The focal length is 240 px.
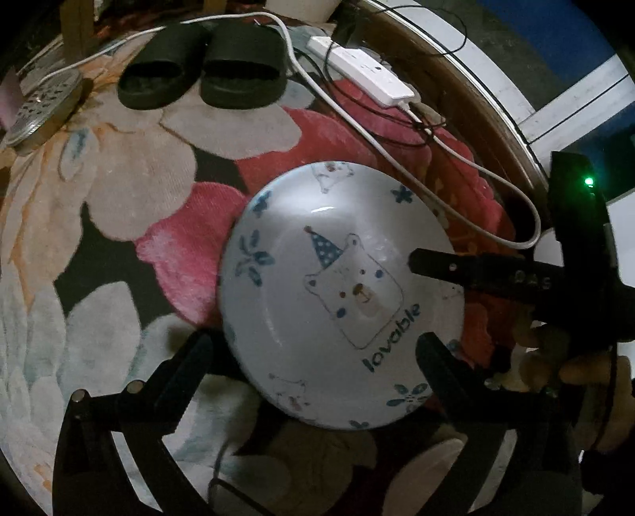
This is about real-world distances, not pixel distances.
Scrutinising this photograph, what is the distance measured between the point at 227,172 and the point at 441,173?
283 millimetres

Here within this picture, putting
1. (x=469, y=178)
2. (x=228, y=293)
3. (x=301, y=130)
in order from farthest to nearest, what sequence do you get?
1. (x=469, y=178)
2. (x=301, y=130)
3. (x=228, y=293)

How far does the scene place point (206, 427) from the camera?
132 mm

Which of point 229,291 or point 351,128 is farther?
point 351,128

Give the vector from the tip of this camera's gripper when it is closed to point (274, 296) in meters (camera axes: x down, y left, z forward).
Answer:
(-0.014, 0.027, 0.025)

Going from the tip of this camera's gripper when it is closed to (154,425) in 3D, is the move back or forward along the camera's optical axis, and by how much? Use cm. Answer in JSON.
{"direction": "back", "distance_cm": 8.0}

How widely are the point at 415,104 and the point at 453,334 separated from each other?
395mm

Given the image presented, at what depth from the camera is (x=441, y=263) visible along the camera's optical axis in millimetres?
147

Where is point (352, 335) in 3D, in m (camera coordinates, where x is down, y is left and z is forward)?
(0.052, -0.026, 0.171)

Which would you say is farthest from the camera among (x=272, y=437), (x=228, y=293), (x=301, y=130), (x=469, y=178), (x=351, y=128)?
(x=469, y=178)

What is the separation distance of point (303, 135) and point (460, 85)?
37.2cm

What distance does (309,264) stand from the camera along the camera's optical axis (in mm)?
172

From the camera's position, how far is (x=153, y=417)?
0.169 feet

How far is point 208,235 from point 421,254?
0.517 feet

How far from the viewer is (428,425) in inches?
7.20

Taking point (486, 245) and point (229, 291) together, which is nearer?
point (229, 291)

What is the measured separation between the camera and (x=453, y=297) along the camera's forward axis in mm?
184

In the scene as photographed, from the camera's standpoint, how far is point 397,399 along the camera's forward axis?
148mm

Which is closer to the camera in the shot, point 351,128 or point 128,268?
point 128,268

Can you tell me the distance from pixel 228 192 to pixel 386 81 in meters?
0.303

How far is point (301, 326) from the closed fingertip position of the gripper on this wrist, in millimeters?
30

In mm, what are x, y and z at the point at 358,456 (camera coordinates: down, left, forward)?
(160, -35, 155)

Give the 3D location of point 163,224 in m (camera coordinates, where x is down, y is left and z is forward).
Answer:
(-0.031, 0.118, 0.160)

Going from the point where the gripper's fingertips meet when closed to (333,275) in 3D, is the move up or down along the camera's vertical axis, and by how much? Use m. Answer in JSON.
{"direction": "up", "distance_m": 0.026}

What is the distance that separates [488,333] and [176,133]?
42.0 centimetres

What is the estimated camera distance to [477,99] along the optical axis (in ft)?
1.014

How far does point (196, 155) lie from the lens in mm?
183
